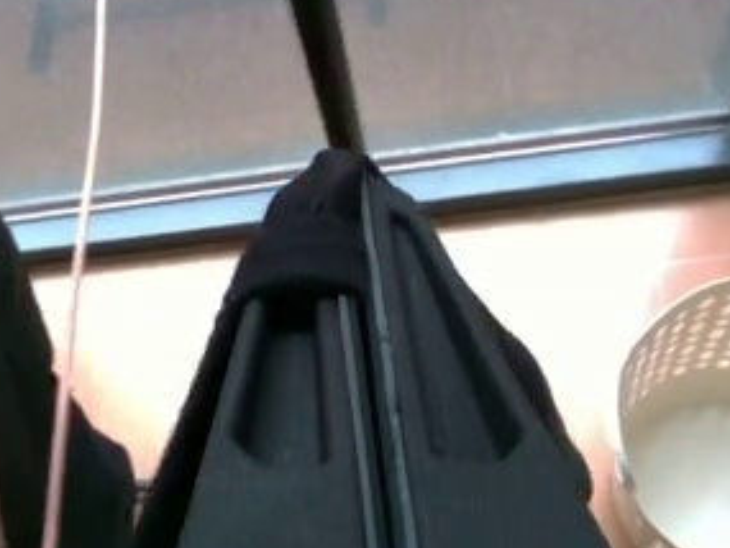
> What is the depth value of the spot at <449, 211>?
around 1.5 m
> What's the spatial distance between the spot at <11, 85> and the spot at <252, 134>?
around 0.4 m
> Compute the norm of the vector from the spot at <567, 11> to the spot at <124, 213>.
around 0.8 m
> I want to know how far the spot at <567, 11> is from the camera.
around 1.2 m
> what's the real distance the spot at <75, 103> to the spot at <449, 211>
around 0.6 m
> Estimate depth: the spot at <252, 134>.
around 1.4 m
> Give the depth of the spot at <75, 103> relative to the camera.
around 1.3 m
